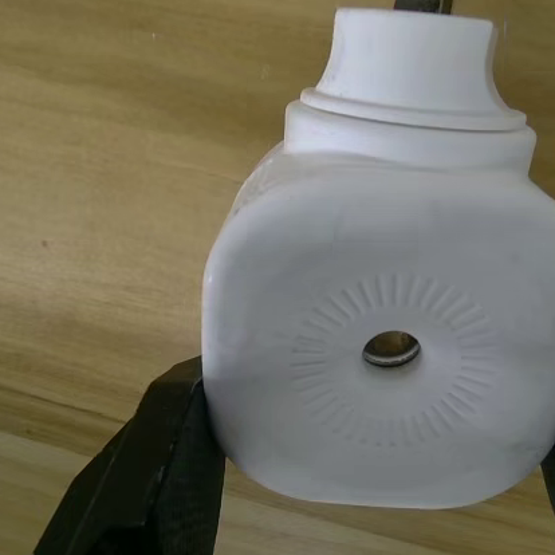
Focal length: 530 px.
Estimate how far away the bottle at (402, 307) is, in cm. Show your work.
Actual span ≈ 7.3 cm
Endpoints: (388, 506), (424, 14)
Span in the image = sqrt((424 - 388)^2 + (506 - 14)^2) = 493 px
Depth = focal length * actual span / span in the image = 530 * 7.3 / 493 = 7.8 cm
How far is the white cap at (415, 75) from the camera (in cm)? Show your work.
Actual span ≈ 1.3 cm
Endpoints: (411, 123), (421, 14)
Span in the image = sqrt((421 - 411)^2 + (123 - 14)^2) = 109 px
Depth = focal length * actual span / span in the image = 530 * 1.3 / 109 = 6.3 cm
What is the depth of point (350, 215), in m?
0.066
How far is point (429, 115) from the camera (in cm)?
6.7
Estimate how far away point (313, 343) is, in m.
0.075
